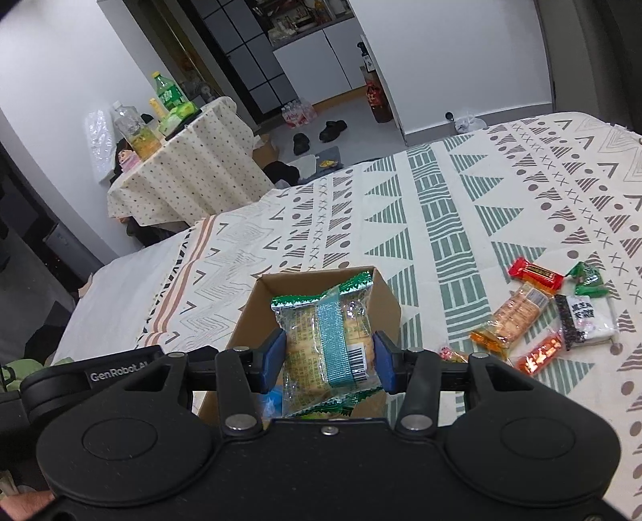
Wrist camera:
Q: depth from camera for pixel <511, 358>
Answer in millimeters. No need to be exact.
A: 246mm
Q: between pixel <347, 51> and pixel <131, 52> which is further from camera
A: pixel <347, 51>
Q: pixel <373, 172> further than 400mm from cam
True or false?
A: true
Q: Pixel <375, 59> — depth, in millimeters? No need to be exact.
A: 1191mm
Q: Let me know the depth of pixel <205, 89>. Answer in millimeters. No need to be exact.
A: 2583mm
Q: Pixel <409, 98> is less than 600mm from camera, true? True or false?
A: false
